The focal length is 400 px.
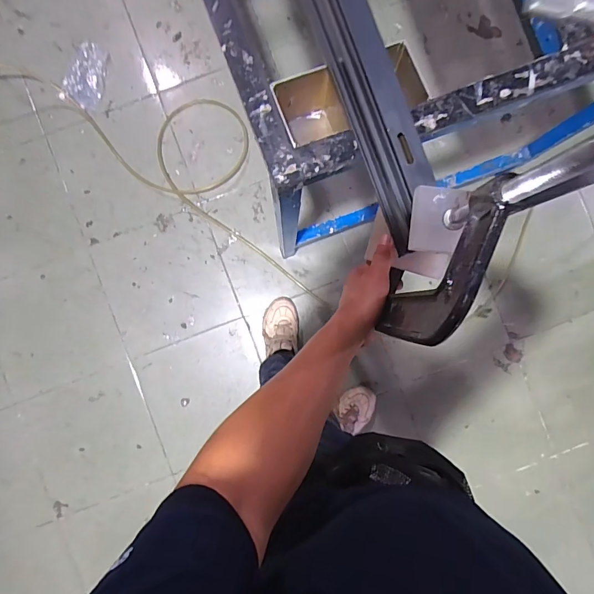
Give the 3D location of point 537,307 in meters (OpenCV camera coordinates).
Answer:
(0.787, 0.034, 1.299)

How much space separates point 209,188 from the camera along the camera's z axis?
1292mm

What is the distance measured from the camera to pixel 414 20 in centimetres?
134.7

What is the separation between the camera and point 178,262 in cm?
129.4

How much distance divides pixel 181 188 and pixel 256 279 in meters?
0.38

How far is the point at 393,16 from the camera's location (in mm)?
1330

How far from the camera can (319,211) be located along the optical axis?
1.31 m

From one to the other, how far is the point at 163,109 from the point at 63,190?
41.3cm

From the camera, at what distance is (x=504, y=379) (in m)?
1.30

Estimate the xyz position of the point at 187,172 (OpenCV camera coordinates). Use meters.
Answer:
(-0.357, -0.404, 1.288)

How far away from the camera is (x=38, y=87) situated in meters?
1.24

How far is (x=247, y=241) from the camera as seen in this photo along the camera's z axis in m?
1.31

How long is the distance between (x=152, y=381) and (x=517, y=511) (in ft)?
4.10

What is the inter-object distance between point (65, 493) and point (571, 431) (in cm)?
167.9

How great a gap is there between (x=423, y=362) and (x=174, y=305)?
0.83m

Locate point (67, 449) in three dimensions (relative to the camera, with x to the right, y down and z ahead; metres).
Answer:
(-0.749, 0.497, 1.296)

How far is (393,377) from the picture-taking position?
1300 mm

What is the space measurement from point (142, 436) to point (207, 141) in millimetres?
988
